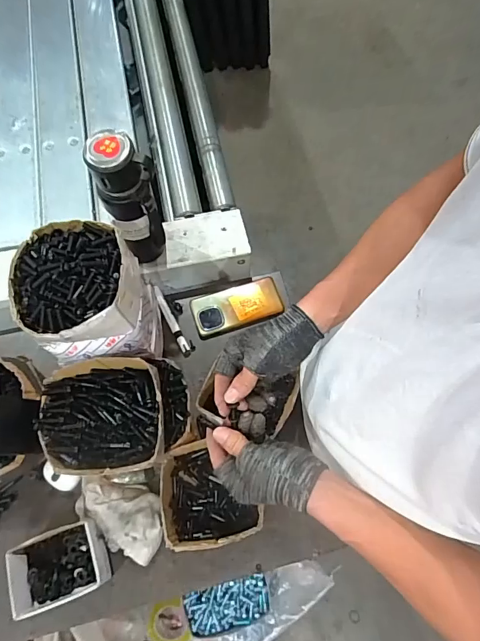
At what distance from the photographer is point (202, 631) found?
82.4 cm

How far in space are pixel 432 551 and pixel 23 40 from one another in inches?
49.28

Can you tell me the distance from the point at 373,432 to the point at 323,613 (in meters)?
1.049

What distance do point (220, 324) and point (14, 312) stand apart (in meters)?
0.344

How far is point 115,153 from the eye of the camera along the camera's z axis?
0.522 meters

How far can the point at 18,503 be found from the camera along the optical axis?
2.126 ft

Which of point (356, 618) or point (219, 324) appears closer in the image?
point (219, 324)

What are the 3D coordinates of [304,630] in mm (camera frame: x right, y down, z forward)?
(178, 855, 1127)

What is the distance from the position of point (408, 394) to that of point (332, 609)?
3.635 ft

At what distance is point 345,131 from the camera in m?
1.920

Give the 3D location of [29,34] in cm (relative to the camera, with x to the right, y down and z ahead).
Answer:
(-51.0, -69.2, 99.1)

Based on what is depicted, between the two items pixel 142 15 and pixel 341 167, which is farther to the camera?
pixel 341 167

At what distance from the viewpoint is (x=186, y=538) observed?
62.0cm

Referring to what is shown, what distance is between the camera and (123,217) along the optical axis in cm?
60.2

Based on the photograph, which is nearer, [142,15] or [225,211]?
[225,211]

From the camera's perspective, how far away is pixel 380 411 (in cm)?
37.7

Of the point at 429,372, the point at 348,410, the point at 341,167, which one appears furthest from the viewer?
the point at 341,167

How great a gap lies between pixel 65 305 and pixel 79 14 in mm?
942

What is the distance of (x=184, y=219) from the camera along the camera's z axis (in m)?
0.772

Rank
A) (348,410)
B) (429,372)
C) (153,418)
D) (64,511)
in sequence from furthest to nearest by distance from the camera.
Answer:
(64,511) → (153,418) → (348,410) → (429,372)

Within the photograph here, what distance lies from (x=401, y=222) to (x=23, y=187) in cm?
72.3

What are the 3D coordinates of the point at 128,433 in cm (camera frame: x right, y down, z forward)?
(-15.4, 15.6, 56.4)

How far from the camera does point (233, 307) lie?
2.486 ft
